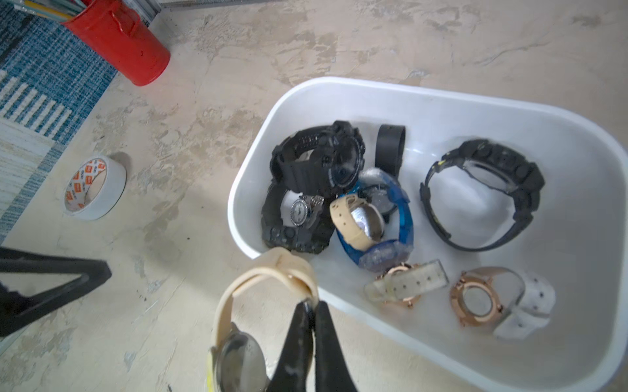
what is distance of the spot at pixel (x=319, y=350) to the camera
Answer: Approximately 70 mm
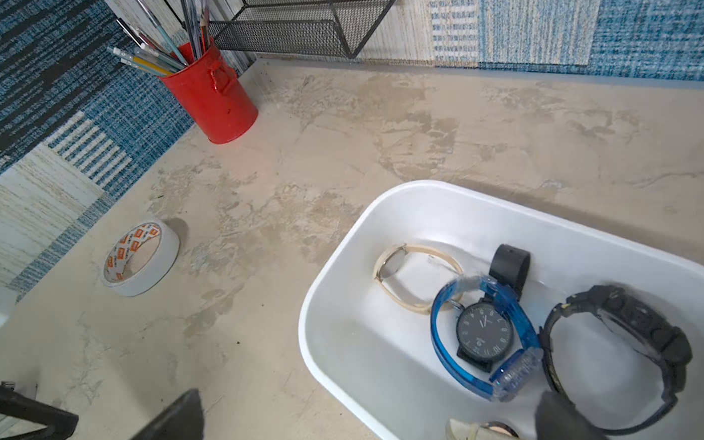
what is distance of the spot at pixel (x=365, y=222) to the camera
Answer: Approximately 278 mm
